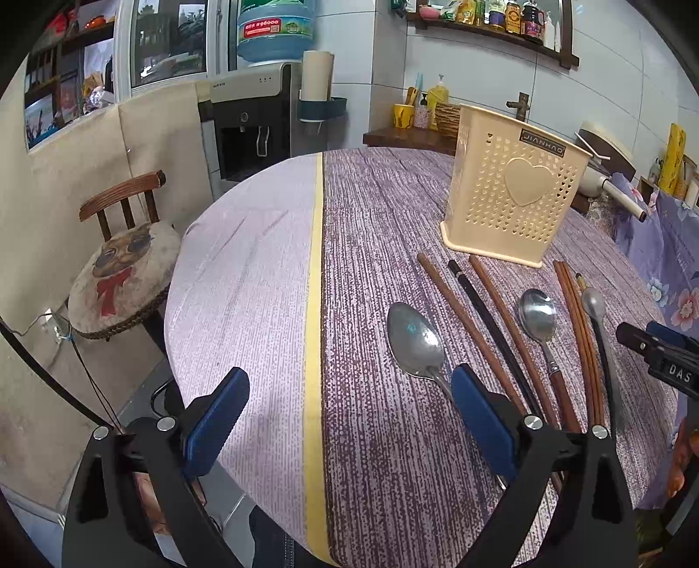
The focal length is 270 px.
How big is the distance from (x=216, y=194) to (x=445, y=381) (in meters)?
1.027

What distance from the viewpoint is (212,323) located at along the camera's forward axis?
7.39 inches

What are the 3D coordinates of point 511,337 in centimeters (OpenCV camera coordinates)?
(13.2, 3.6, 18.9)

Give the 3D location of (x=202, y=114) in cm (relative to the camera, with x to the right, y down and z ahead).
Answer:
(-51.0, -61.7, 66.9)

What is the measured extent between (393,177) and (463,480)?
0.432m

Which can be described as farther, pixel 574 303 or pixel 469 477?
pixel 574 303

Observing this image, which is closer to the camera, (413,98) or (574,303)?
(574,303)

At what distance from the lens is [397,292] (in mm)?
222

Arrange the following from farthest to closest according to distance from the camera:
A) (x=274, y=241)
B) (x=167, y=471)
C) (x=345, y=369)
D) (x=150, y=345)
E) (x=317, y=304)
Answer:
(x=150, y=345), (x=274, y=241), (x=317, y=304), (x=345, y=369), (x=167, y=471)

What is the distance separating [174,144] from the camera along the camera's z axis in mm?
625

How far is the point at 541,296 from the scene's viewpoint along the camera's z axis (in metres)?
0.194

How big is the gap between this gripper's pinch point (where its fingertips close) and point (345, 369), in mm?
40

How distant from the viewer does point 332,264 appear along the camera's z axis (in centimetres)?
24.3

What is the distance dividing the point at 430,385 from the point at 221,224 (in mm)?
285

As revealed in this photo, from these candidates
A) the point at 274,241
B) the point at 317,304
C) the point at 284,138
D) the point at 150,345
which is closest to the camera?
the point at 317,304

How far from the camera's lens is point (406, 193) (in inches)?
14.83

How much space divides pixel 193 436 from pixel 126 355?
968mm

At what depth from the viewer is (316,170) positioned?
43.8 centimetres

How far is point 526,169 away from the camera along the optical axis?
0.192 metres

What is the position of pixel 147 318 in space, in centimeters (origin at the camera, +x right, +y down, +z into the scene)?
(-47.3, 5.9, 49.4)

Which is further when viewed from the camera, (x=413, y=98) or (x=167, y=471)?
(x=413, y=98)

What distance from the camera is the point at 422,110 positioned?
886 mm

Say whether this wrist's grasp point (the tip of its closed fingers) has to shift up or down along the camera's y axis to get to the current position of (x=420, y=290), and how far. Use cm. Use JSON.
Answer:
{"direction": "up", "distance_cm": 3.7}

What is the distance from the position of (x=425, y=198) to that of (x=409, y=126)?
0.811 m

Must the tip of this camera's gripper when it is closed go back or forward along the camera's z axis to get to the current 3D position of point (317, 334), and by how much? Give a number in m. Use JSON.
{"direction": "forward", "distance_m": 0.056}

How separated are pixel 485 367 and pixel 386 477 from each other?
4.07 inches

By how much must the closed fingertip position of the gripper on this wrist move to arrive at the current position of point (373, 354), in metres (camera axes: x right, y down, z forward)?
(0.016, 0.006, 0.046)
